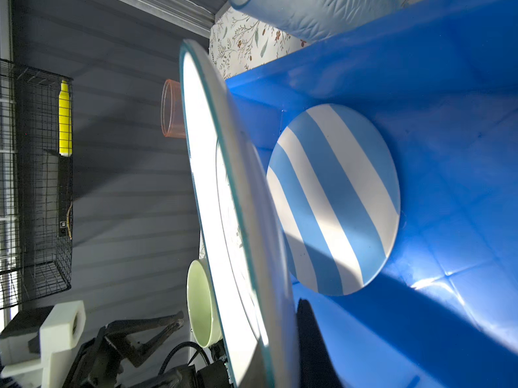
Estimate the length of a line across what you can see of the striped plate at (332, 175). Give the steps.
Actual size ≈ 18.7 cm
Edge pixels: (315, 106), (359, 289)
Apparent size = √((359 - 315)² + (289 - 106)²) = 188 px
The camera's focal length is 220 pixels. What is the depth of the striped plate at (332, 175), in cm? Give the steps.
Distance = focal length · actual size / apparent size = 220 · 18.7 / 188 = 21.9 cm
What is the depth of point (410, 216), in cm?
19.1
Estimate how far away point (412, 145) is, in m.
0.191
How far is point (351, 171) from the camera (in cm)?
22.2
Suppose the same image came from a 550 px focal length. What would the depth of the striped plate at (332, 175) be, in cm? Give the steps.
Distance = focal length · actual size / apparent size = 550 · 18.7 / 188 = 54.7 cm
